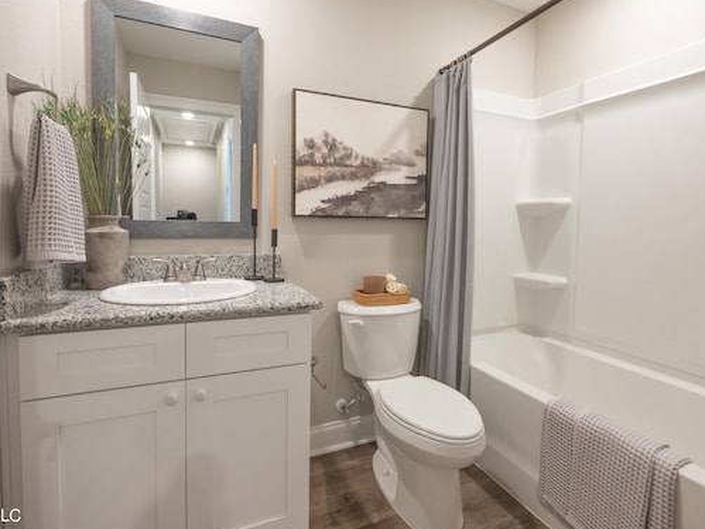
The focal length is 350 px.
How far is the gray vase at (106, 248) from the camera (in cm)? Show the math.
Edge pixels: (108, 215), (105, 288)
Physical size ≈ 27.4 cm
Size in pixels = √((108 - 105)² + (288 - 215)²) = 73 px
Depth = focal length × physical size / size in pixels = 350 × 27.4 / 73 = 131.4 cm
